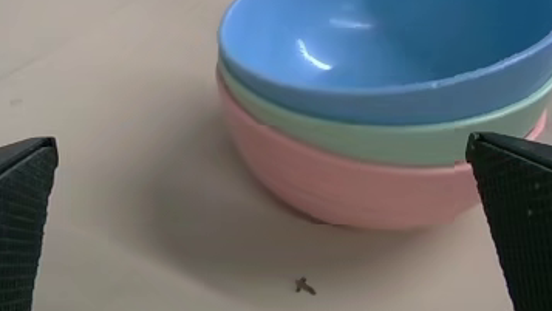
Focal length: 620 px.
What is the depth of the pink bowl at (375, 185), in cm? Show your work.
Physical size ≈ 9.0 cm
Edge pixels: (232, 135), (458, 214)
Size in pixels = √((458 - 232)² + (214 - 135)²) = 239 px
Distance = focal length × physical size / size in pixels = 620 × 9.0 / 239 = 23.3 cm
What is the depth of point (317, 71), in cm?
30.1
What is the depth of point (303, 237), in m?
0.255
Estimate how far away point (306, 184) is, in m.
0.230
